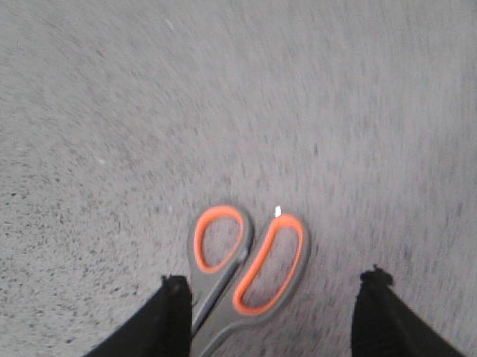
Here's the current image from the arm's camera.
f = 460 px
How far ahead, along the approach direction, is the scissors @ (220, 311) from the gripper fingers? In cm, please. 12.3 cm
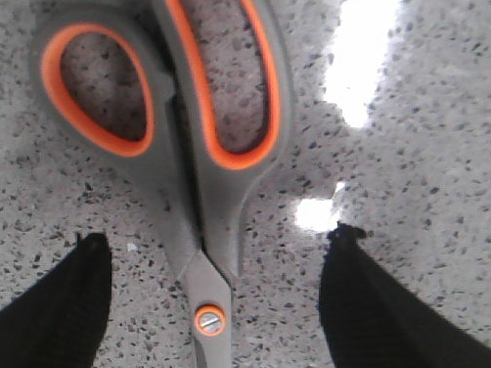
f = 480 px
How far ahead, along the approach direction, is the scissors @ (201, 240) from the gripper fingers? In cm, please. 4.3 cm
